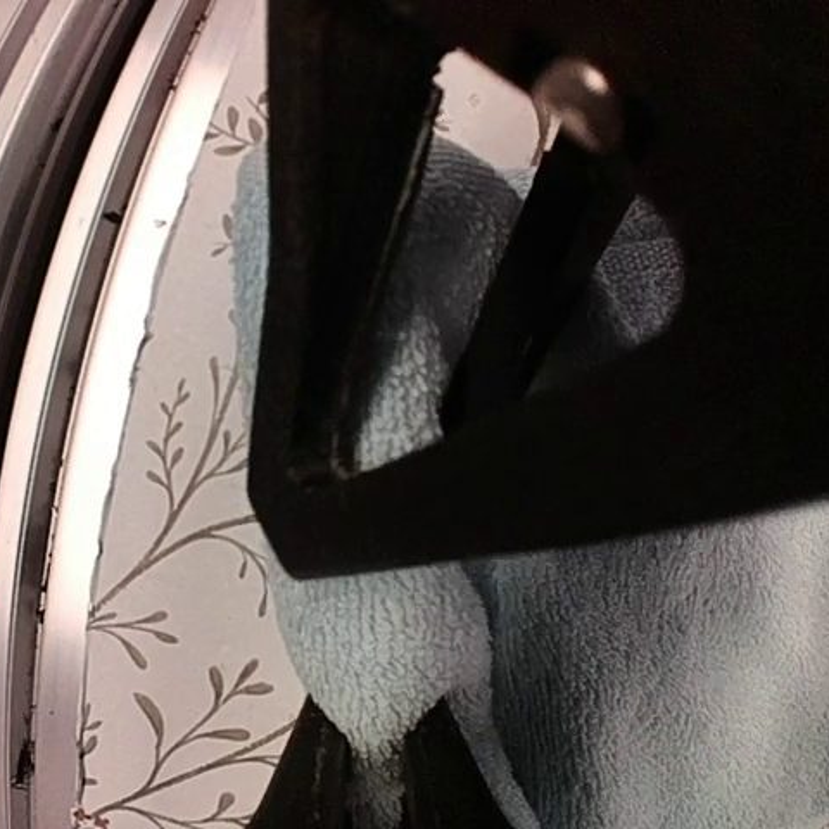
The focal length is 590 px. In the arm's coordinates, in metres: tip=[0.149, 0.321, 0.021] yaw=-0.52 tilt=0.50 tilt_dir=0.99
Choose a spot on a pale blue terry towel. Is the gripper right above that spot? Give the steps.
Pale blue terry towel: pixel (708, 677)
Where the gripper would land: (373, 679)
Gap right in the picture ≈ 0.068 m
Gap up in the picture ≈ -0.004 m
Picture right, in the arm's axes = (cos(yaw), sin(yaw)) = (cos(-0.52), sin(-0.52)) = (0.868, -0.497)
Picture up, in the arm's axes = (-sin(yaw), cos(yaw)) = (0.497, 0.868)
Move = gap right · picture right + gap up · picture up = 0.068 · (0.868, -0.497) + (-0.004) · (0.497, 0.868) = (0.057, -0.037) m
New position = tip + move = (0.149, 0.321) + (0.057, -0.037) = (0.206, 0.284) m
Length of the move = √(0.057² + (-0.037)²) = 0.068 m
Lined up (within 0.02 m)? 0.068 ≥ 0.02, so no
